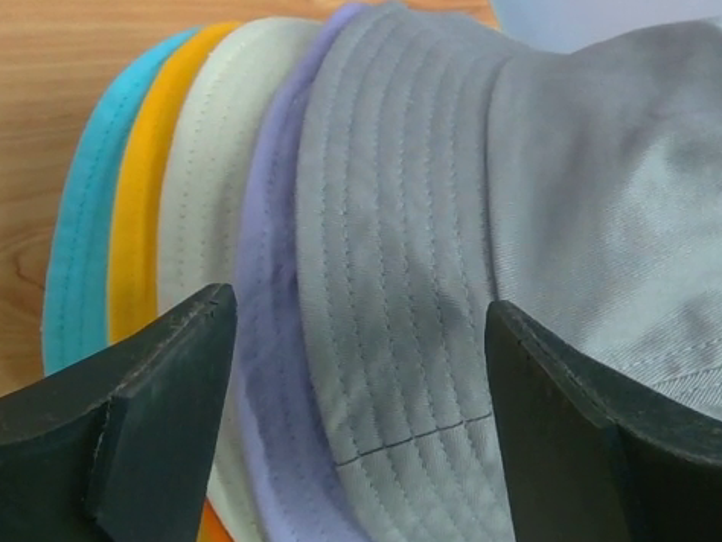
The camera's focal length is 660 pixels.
Which side of the brim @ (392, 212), left or right in the camera view, faces away from the hat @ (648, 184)? -> Left.
A card covers exactly one half of the image, right or left. Which half must it be if the hat is hidden? -> Right.
